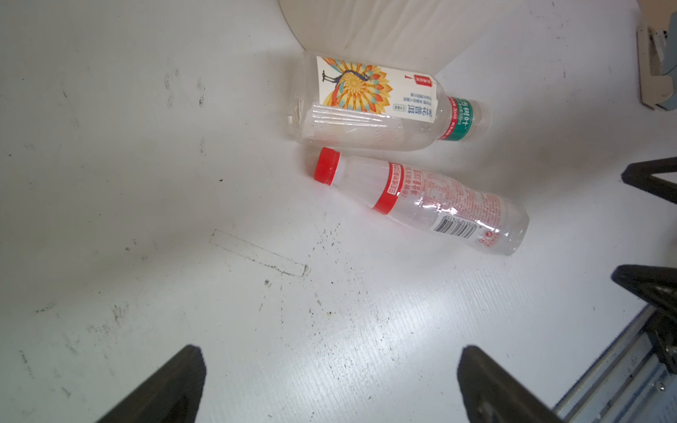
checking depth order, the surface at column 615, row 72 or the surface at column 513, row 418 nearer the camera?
surface at column 513, row 418

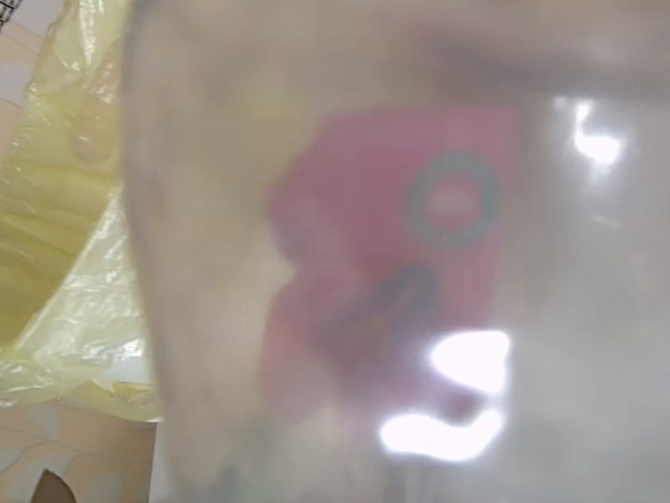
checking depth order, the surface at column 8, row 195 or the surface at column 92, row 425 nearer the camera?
surface at column 8, row 195

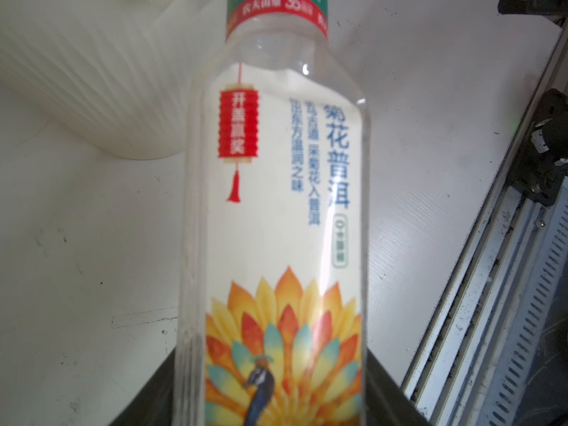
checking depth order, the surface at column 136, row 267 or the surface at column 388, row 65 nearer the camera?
surface at column 136, row 267

